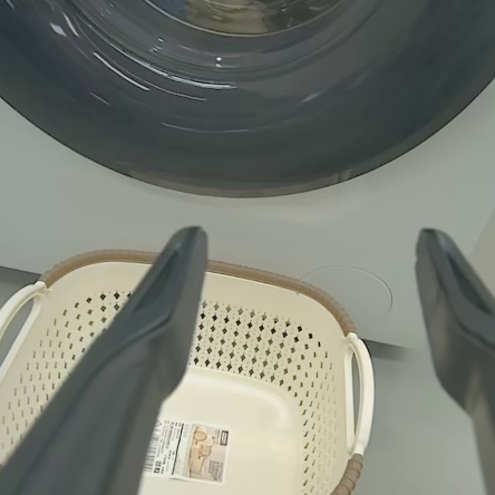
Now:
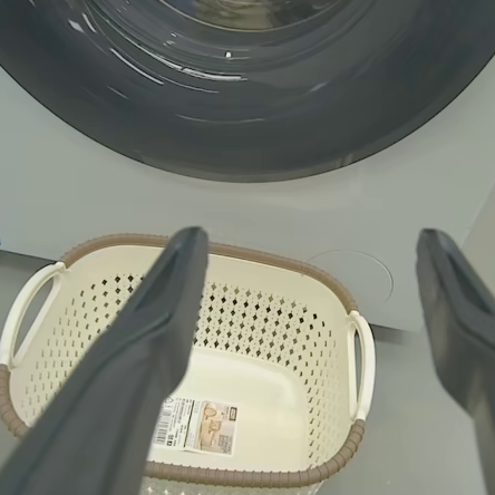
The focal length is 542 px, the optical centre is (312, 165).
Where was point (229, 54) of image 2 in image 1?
[219, 60]
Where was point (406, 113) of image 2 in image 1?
[409, 126]
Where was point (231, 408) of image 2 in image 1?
[222, 432]
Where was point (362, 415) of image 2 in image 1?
[360, 448]
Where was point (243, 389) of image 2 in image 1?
[235, 410]
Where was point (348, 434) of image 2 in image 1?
[345, 469]
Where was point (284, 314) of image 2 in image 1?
[278, 333]
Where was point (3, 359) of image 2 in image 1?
out of view
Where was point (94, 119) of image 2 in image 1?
[77, 130]
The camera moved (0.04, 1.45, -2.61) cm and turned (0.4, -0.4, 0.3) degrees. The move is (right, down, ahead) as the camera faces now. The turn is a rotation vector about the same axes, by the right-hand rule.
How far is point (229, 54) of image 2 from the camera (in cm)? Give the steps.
Match in image 1: (219, 60)
Lens distortion: small
Without the rotation = (219, 60) rotated by (-0.4, 0.4, -0.3) degrees = (222, 65)
Disparity in y = 65 - 54 = 11 px
Pixels from centre = 65 - 165 = -100 px
Depth = (focal length * move down - pixels from centre * move ahead) / disparity = (542 * 1.45 - (-100) * (-2.61)) / 11 = (785.9 - 261) / 11 = 524.9 / 11 = 47.7 cm
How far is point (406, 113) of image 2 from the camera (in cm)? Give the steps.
Match in image 1: (409, 126)
Lens distortion: small
Without the rotation = (409, 126) rotated by (-0.4, 0.4, -0.3) degrees = (413, 129)
Disparity in y = 129 - 113 = 16 px
Pixels from centre = 129 - 165 = -36 px
Depth = (focal length * move down - pixels from centre * move ahead) / disparity = (542 * 1.45 - (-36) * (-2.61)) / 16 = (785.9 - 93.96) / 16 = 691.94 / 16 = 43.2 cm
